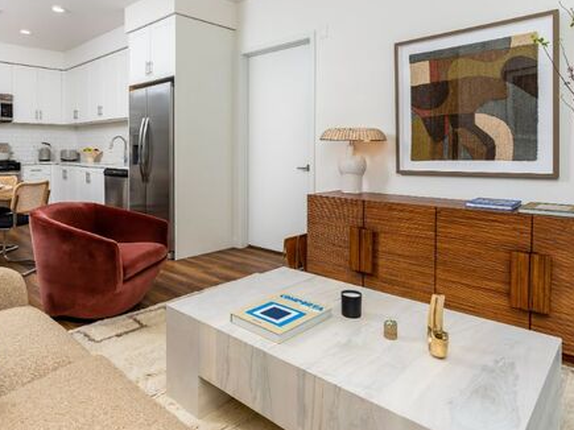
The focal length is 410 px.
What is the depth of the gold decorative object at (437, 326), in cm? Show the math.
Edges: (437, 294), (437, 359)
Actual size ≈ 20.1 cm
Apparent size = 359 - 294 = 65 px
Depth = focal length * actual size / apparent size = 410 * 20.1 / 65 = 126.8 cm
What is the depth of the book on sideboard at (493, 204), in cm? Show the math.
Edges: (465, 202), (521, 205)
Actual size ≈ 32.6 cm
Apparent size = sqrt((521 - 465)^2 + (205 - 202)^2) = 56 px
Depth = focal length * actual size / apparent size = 410 * 32.6 / 56 = 238.7 cm
